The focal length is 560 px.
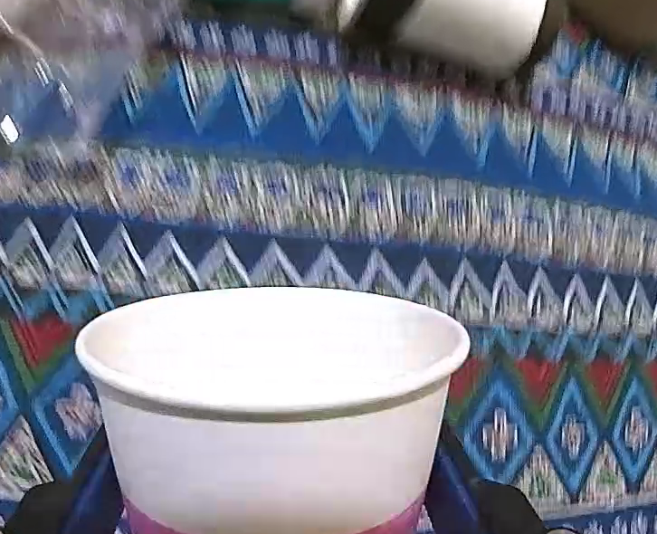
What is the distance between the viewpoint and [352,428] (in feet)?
0.235

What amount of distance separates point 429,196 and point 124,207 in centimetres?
10.3

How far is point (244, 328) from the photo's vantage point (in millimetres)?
111

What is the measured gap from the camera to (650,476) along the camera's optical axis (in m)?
0.172

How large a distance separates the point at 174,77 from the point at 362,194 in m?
0.081

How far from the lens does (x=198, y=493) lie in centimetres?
7.3

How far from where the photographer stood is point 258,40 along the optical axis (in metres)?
0.207

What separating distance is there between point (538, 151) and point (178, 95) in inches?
5.65

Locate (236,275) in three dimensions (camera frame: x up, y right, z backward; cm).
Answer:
(-0.3, -2.8, -16.7)

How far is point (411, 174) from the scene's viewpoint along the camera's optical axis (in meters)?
0.197

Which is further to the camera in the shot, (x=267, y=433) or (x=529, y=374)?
(x=529, y=374)

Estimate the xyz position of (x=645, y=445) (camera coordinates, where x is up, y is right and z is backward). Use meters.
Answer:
(-0.064, 0.120, -0.177)

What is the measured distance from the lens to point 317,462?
0.072m

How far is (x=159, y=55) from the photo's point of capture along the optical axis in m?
0.195

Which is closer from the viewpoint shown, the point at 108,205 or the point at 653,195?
the point at 108,205

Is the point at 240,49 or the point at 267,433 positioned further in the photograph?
the point at 240,49

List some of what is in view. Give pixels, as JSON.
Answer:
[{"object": "clear plastic cup", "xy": [67, 32]}]

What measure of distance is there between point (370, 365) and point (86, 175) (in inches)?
4.62
